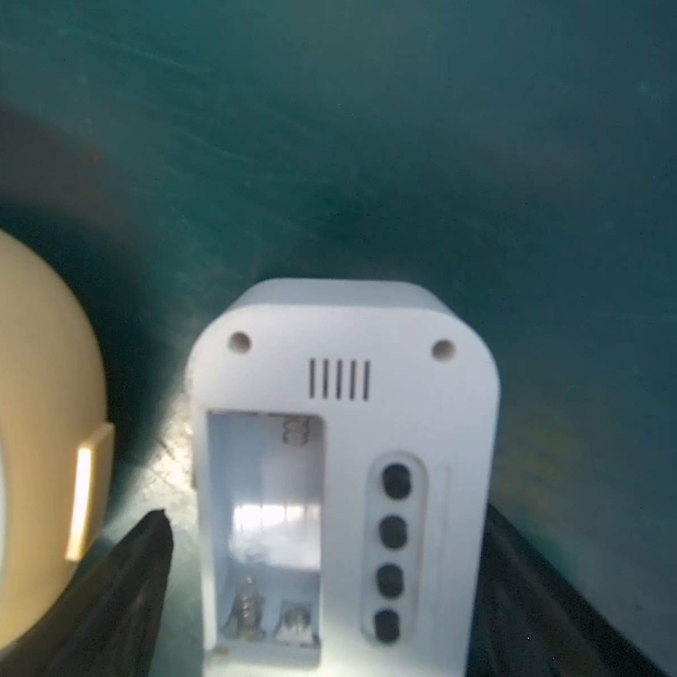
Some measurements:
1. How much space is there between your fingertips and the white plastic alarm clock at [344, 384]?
About 53 millimetres.
